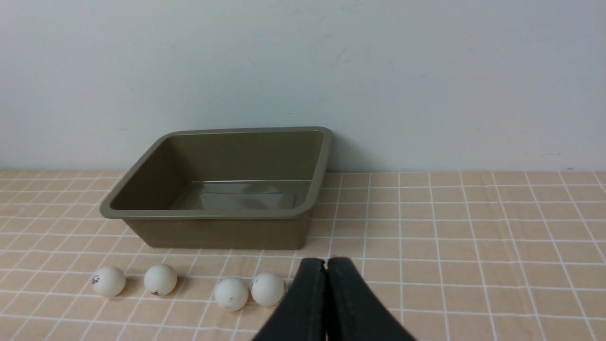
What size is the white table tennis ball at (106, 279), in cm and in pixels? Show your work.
Real span ≈ 4.1 cm
Edge pixels: (97, 270), (119, 292)
Span in the image = √((119 - 97)² + (292 - 270)²) = 31 px
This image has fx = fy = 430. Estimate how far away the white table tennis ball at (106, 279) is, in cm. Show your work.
Distance from the camera = focal length · real span / span in the image = 430 · 4.1 / 31 = 56.9 cm
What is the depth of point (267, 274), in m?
0.522
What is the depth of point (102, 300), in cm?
58.0
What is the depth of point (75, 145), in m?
0.844
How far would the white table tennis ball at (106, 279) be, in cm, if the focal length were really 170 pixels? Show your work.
Distance from the camera = focal length · real span / span in the image = 170 · 4.1 / 31 = 22.5 cm
